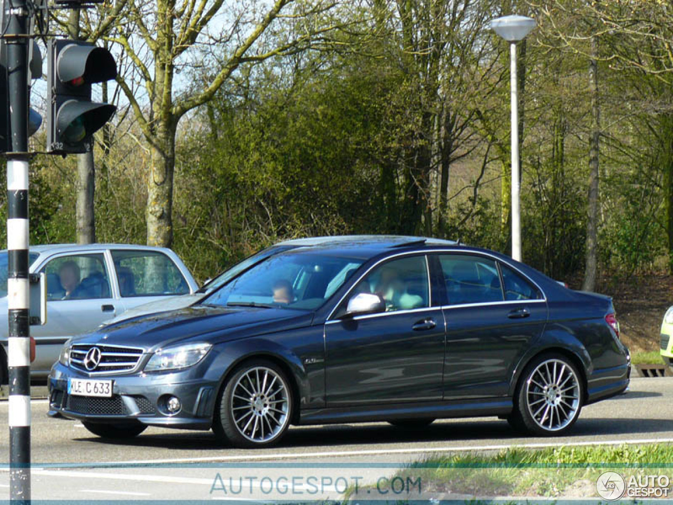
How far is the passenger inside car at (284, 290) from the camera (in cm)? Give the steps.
Edge pixels: (283, 279), (283, 303)
Actual size ~ 20.4 cm
Size in pixels = 303 - 279 = 24 px
Focal length ~ 2390 px
Depth = focal length * actual size / size in pixels = 2390 * 20.4 / 24 = 2031.5 cm
